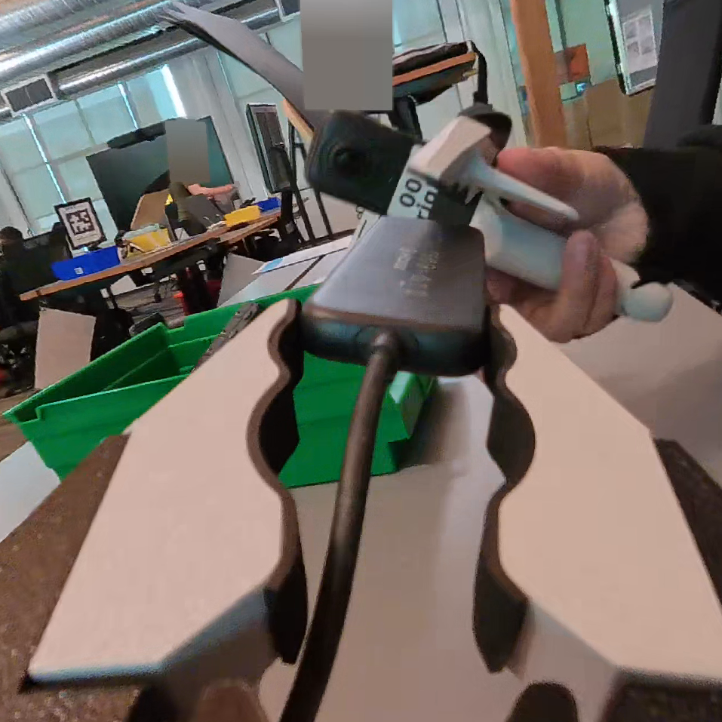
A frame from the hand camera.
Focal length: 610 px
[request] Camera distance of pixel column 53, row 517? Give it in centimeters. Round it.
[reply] Around 8 centimeters.
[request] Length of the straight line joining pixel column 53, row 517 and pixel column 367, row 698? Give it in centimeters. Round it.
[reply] About 20 centimeters, straight-line.
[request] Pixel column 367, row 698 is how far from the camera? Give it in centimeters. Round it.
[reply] Roughly 24 centimeters.
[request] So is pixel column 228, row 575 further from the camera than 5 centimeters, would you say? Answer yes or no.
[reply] Yes.
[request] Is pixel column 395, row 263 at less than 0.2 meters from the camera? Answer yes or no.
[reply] Yes.
